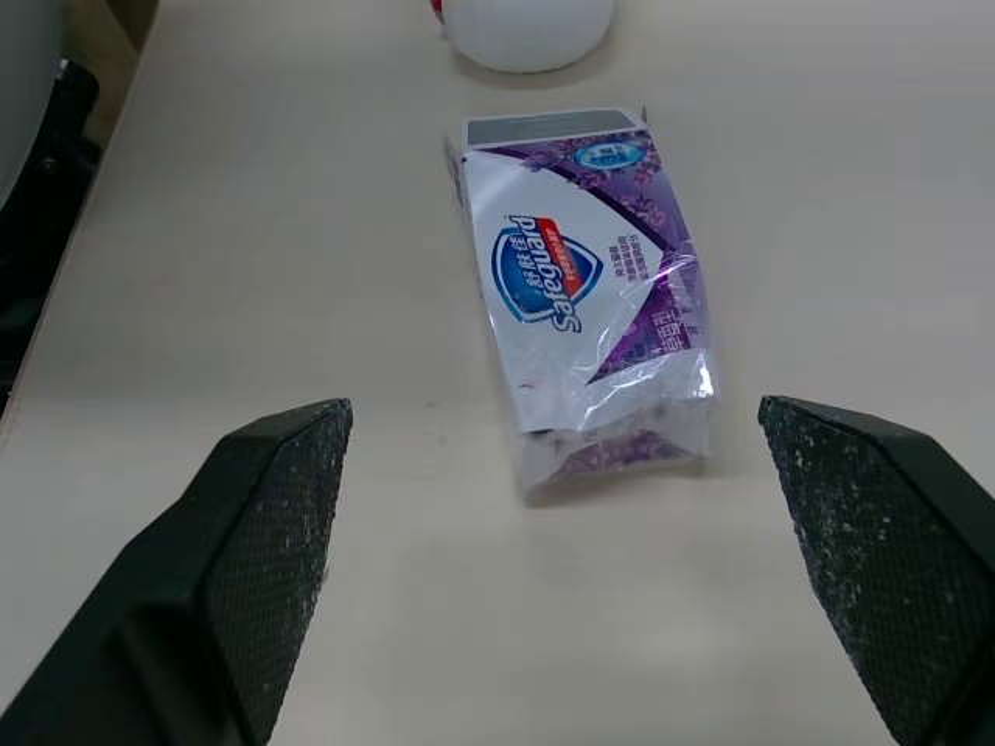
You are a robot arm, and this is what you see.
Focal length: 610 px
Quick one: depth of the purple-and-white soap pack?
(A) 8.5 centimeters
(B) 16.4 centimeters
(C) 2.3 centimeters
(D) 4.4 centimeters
B

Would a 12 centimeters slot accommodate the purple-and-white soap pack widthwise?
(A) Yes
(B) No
A

